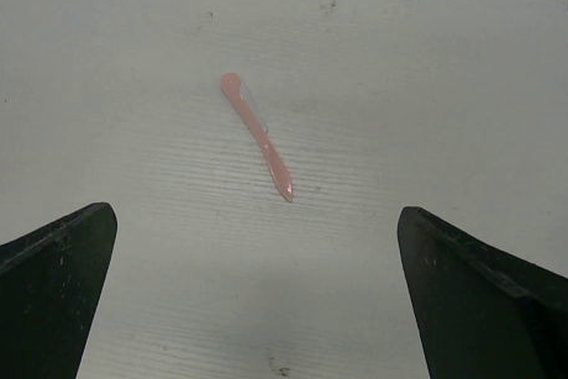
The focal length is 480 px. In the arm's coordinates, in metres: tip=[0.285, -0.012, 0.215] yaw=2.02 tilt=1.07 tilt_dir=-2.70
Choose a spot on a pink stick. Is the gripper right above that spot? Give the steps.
Pink stick: pixel (257, 137)
Where the gripper would land: (260, 236)
Gap right in the picture ~ -0.003 m
Gap up in the picture ~ 0.072 m
Picture right, in the arm's axes = (cos(yaw), sin(yaw)) = (cos(2.02), sin(2.02)) = (-0.434, 0.901)
Picture up, in the arm's axes = (-sin(yaw), cos(yaw)) = (-0.901, -0.434)
Move = gap right * picture right + gap up * picture up = -0.003 * (-0.434, 0.901) + 0.072 * (-0.901, -0.434) = (-0.064, -0.034) m
Goal = tip + move = (0.285, -0.012) + (-0.064, -0.034) = (0.221, -0.046) m
Length of the move = sqrt((-0.064)**2 + (-0.034)**2) = 0.072 m
Lined up (within 0.02 m)? 0.072 >= 0.02, so no
